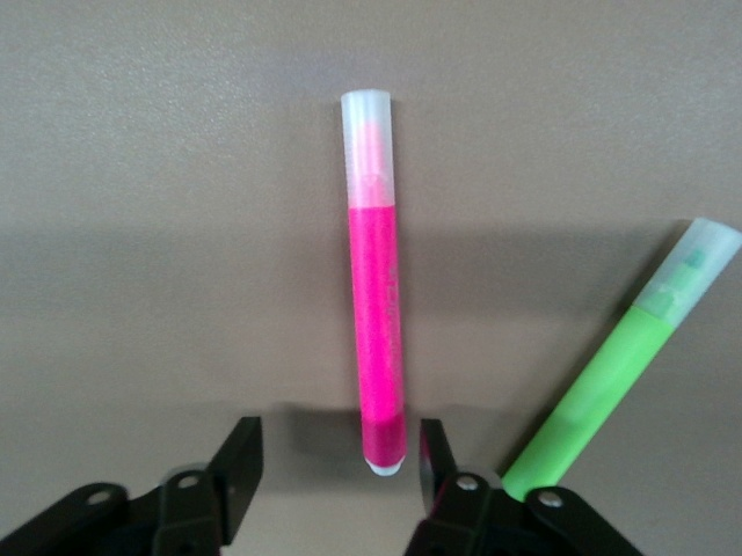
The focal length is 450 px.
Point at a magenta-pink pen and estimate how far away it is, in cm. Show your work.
Location: (378, 313)
Edges: (365, 90), (387, 475)
Apparent span = sqrt((387 - 365)^2 + (475 - 90)^2) = 386 px
Real span ≈ 13.0 cm
Distance from the camera = focal length * real span / apparent span = 450 * 13.0 / 386 = 15.2 cm
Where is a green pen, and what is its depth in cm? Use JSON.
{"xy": [613, 377], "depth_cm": 15.3}
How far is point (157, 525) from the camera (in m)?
0.103
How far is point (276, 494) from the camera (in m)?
0.177
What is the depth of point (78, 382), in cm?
16.9
